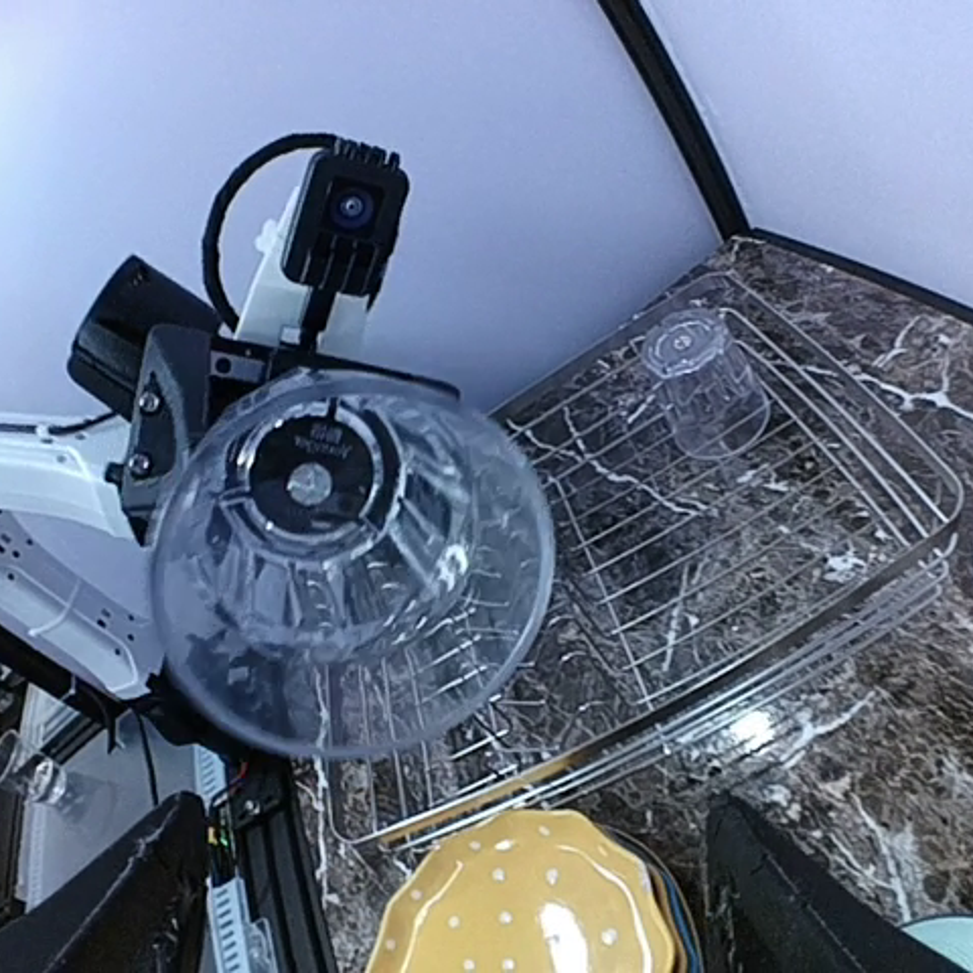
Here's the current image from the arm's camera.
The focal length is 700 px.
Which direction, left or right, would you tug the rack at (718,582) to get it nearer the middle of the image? left
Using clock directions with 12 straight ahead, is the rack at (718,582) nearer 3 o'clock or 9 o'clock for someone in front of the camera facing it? 9 o'clock
